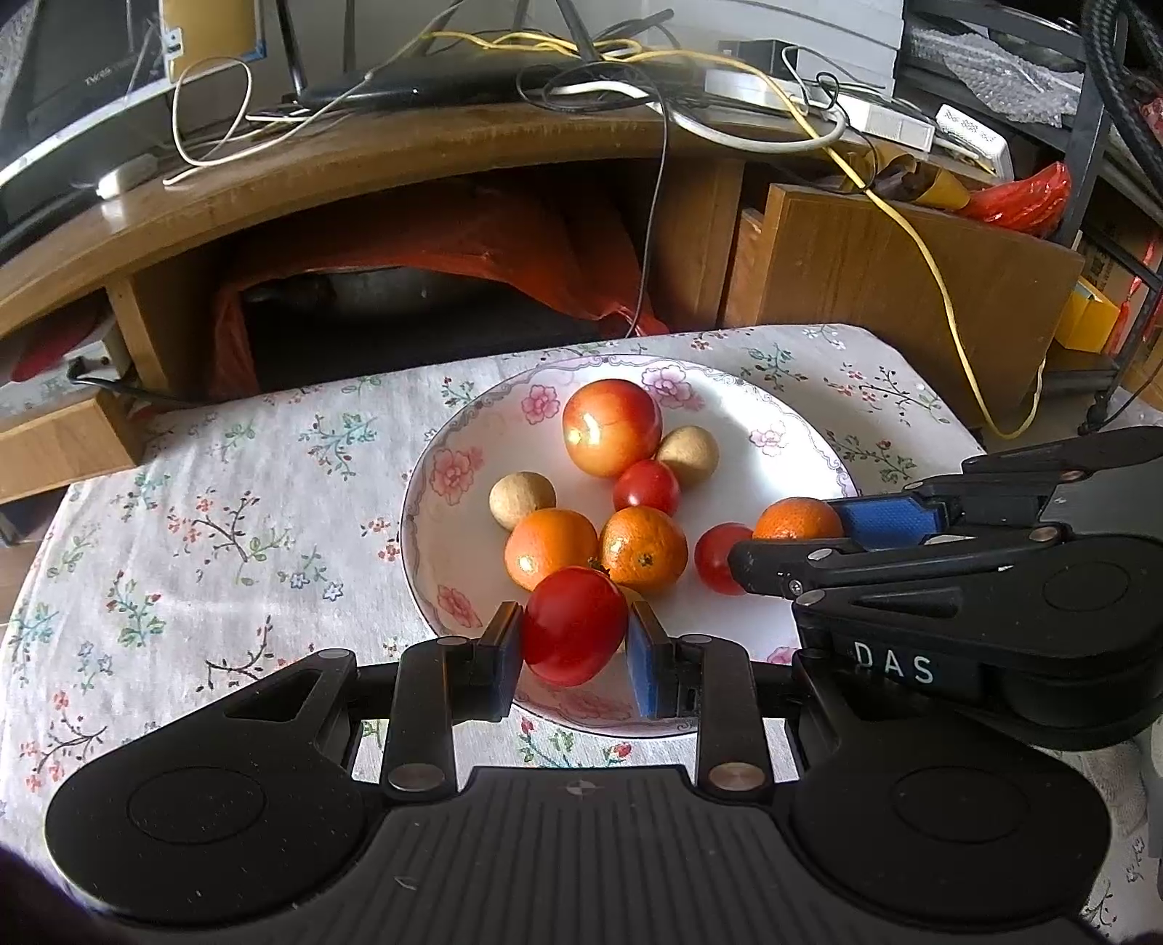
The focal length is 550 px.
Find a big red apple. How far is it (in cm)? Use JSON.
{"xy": [613, 426], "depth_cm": 21.5}
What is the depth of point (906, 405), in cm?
28.1
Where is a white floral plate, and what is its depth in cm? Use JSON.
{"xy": [735, 414], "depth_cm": 24.6}
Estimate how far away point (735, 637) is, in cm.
18.7
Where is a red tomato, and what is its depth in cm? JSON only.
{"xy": [573, 637], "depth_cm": 13.8}
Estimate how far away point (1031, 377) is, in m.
0.44
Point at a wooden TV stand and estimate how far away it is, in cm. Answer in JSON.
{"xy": [408, 156], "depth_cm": 22.4}
